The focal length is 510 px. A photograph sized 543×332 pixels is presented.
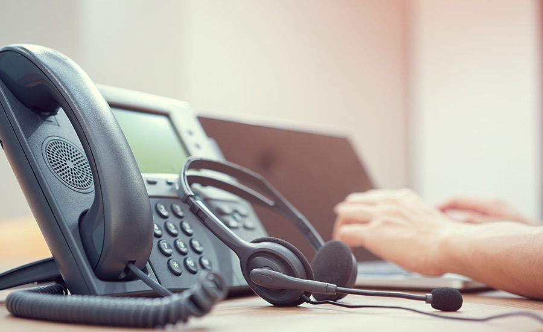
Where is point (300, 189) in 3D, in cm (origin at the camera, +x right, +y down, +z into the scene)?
(5, 4, 81)

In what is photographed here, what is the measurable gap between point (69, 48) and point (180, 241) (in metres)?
0.85

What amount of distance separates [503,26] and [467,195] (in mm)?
1390

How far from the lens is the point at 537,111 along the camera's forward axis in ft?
6.06

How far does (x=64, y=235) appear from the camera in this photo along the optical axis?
1.07 feet

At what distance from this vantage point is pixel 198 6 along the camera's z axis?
140cm

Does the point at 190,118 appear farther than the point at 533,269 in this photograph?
Yes

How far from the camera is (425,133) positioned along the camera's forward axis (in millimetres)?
2102

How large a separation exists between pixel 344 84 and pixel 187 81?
0.68 metres

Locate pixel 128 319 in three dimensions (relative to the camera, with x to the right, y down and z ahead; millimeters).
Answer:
(-70, 75, 248)

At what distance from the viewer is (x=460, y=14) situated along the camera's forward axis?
205 centimetres

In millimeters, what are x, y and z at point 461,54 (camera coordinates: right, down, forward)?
(758, -447, 2029)

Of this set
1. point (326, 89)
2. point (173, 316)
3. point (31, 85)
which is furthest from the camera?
point (326, 89)

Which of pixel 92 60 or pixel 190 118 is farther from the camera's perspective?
pixel 92 60

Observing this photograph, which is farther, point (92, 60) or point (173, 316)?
point (92, 60)

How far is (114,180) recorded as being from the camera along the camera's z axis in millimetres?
314

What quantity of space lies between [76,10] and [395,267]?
0.88 metres

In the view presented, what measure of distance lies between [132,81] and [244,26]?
0.43 m

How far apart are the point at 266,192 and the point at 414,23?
1.87 meters

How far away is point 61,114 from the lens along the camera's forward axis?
401 mm

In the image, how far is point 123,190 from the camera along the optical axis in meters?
0.31

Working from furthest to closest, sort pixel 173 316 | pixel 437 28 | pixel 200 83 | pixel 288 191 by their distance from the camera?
pixel 437 28 > pixel 200 83 > pixel 288 191 > pixel 173 316

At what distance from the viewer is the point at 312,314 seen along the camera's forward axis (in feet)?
1.07
